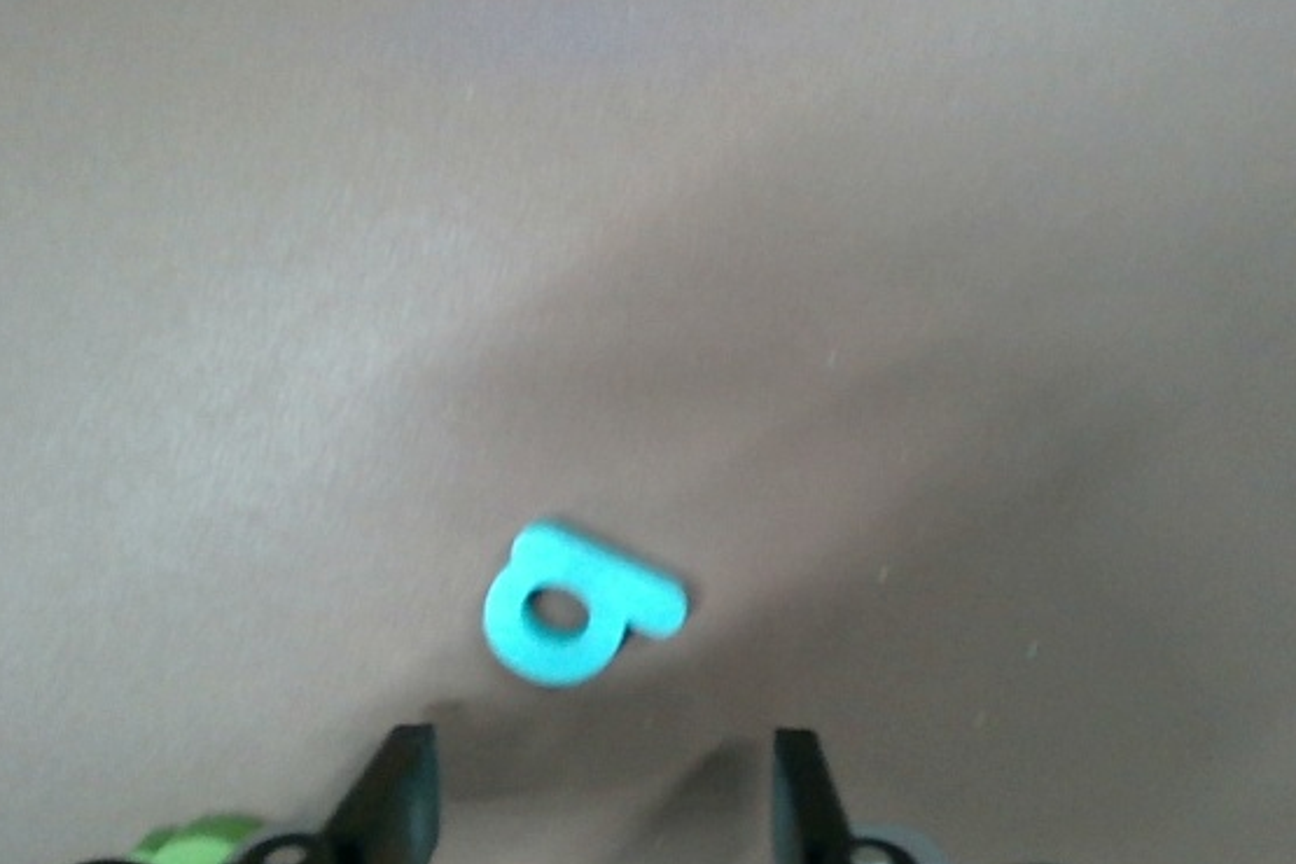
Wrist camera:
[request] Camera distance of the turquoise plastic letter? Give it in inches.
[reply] Close to 6.3 inches.
